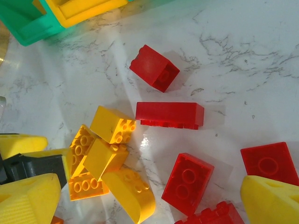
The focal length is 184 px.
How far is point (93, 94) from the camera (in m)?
0.27
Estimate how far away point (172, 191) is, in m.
0.17
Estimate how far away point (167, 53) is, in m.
0.22
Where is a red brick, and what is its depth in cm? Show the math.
Position in the image: (188, 182)
Edge pixels: (176, 208), (197, 158)
Span in pixels = sqrt((197 - 176)^2 + (208 - 158)^2) = 54 px
Physical span ≈ 4.9 cm
Distance = focal length * physical span / span in pixels = 184 * 4.9 / 54 = 16.7 cm
